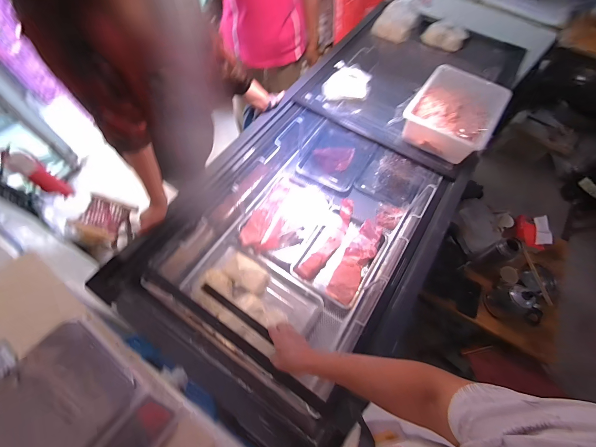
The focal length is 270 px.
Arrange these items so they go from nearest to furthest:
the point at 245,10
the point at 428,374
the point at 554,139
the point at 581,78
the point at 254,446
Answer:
the point at 428,374
the point at 254,446
the point at 245,10
the point at 581,78
the point at 554,139

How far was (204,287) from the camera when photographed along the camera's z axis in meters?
0.76

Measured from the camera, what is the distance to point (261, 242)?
119.4 cm

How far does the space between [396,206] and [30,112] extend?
2.35 metres

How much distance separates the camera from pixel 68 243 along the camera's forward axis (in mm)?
1563

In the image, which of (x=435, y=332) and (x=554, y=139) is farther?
(x=554, y=139)

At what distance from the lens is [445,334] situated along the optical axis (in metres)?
1.48

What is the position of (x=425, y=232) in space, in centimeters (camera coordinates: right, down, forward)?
(43.9, 3.1, 93.2)

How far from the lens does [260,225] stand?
119.0cm

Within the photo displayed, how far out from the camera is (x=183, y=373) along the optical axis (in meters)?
0.67

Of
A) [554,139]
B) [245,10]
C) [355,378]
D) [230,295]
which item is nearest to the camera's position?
[355,378]

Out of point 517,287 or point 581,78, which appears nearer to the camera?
point 517,287

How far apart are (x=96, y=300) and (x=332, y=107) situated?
115.0 centimetres

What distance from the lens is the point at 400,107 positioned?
3.514ft

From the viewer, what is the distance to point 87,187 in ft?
6.04

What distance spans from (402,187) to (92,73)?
1.24 metres

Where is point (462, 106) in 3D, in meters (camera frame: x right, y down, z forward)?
(0.689, -0.491, 1.132)

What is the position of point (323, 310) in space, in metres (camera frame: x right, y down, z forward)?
(0.104, 0.357, 1.110)

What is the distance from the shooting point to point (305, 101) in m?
1.22

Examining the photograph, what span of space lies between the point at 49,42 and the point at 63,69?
0.05 metres

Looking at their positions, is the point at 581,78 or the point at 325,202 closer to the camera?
the point at 325,202

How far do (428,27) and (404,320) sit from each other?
4.991 feet

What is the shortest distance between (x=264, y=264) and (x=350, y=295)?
14.84 inches
